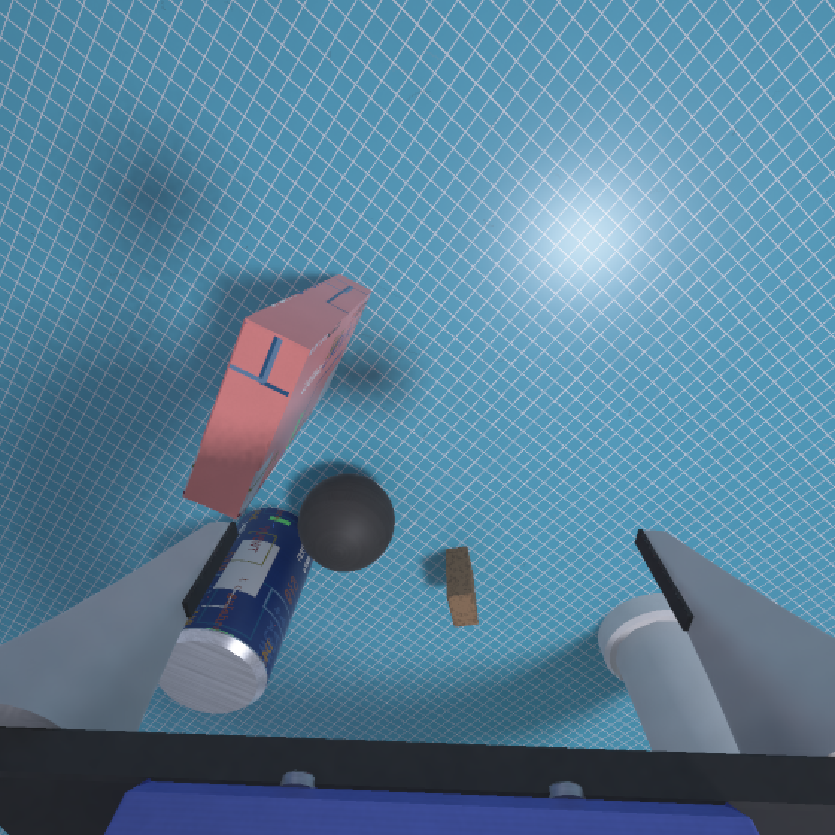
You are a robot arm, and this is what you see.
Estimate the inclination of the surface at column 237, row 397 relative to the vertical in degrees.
90
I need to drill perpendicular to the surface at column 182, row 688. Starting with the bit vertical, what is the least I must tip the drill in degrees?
0
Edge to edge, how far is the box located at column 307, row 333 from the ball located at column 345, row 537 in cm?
5.3
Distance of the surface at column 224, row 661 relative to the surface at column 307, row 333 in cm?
19.5
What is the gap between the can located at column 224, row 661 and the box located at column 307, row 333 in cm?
10.5
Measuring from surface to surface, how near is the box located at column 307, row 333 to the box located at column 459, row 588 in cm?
15.9
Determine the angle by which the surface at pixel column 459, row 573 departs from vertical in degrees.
0
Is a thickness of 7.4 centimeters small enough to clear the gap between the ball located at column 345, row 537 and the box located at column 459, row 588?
no
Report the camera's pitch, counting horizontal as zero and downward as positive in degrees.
67
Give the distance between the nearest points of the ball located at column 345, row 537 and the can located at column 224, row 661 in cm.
1.2
